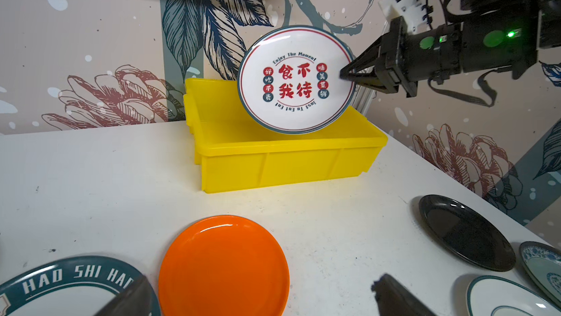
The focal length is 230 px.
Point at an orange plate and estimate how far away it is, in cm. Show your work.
Position in the image: (224, 283)
Opposite edges: (158, 277), (289, 291)
Span in the image = sqrt((289 - 158)^2 + (291 - 277)^2) = 132 px
Actual span: about 15.0 cm
Depth = focal length * actual span / span in the image = 230 * 15.0 / 132 = 26.1 cm
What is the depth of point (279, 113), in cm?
39.8
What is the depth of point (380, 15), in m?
0.670
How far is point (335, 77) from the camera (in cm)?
39.4
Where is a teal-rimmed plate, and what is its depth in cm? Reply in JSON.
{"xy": [54, 308], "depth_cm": 22.3}
